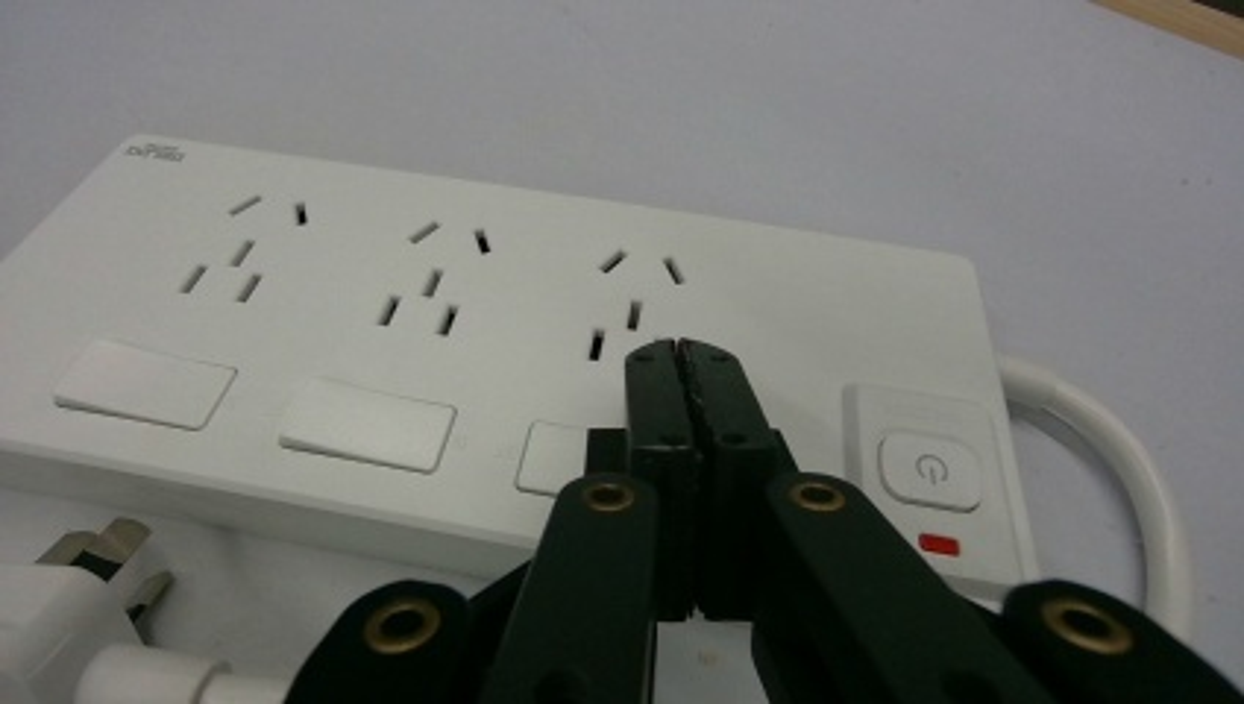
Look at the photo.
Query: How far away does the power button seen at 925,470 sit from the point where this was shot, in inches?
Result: roughly 4.5 in
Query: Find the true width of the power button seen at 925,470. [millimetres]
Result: roughly 18 mm
